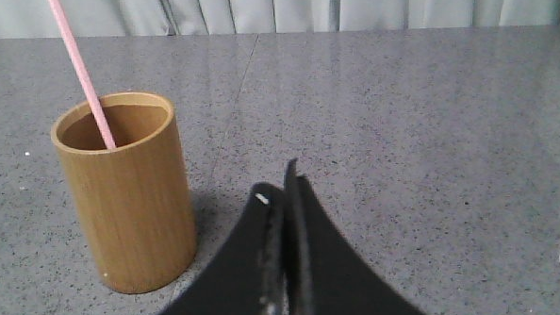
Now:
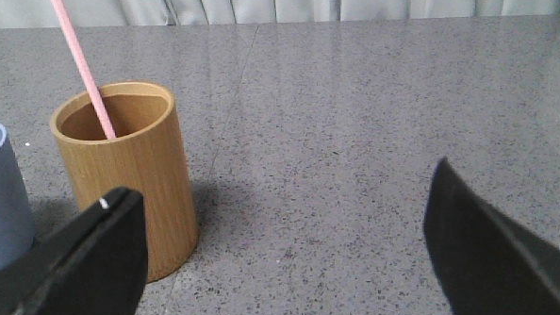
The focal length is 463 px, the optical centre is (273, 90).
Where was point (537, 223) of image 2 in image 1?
[536, 232]
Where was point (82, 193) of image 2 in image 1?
[81, 203]
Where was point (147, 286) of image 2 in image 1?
[146, 295]
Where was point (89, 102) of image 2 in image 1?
[89, 112]
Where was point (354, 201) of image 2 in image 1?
[352, 210]
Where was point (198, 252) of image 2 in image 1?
[197, 261]
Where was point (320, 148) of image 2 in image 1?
[318, 157]
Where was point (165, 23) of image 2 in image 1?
[165, 33]
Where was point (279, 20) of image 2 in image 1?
[278, 30]
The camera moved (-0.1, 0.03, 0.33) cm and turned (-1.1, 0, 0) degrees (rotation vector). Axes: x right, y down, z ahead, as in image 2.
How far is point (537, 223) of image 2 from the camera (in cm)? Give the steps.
In image 1: (536, 232)
Lens distortion: small
With the camera's turn undone = (536, 232) rotated by (1.1, 0, 0) degrees = (535, 222)
Parallax in x = 535 − 537 = -2 px, too small to triangulate
Depth ≈ 37.6 cm
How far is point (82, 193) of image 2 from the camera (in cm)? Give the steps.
In image 1: (81, 203)
Lens distortion: small
With the camera's turn undone = (81, 203) rotated by (1.1, 0, 0) degrees = (82, 194)
Parallax in y = 194 − 193 = 1 px, too small to triangulate
Depth ≈ 31.3 cm
